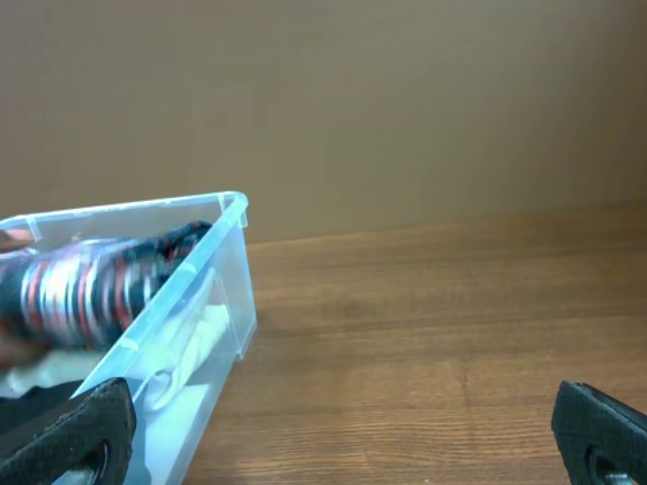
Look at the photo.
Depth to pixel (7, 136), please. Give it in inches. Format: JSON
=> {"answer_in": 24.3}
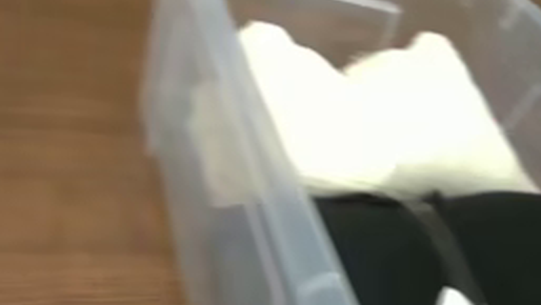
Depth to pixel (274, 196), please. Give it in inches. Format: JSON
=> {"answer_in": 7.6}
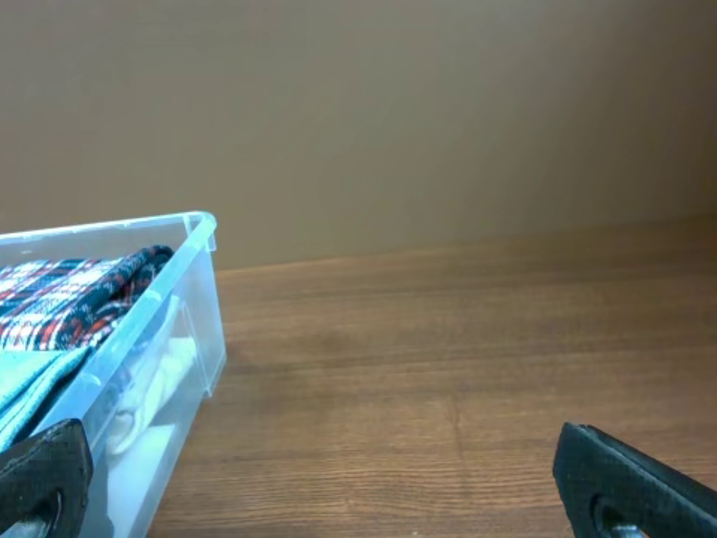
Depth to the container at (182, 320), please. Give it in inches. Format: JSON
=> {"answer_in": 13.6}
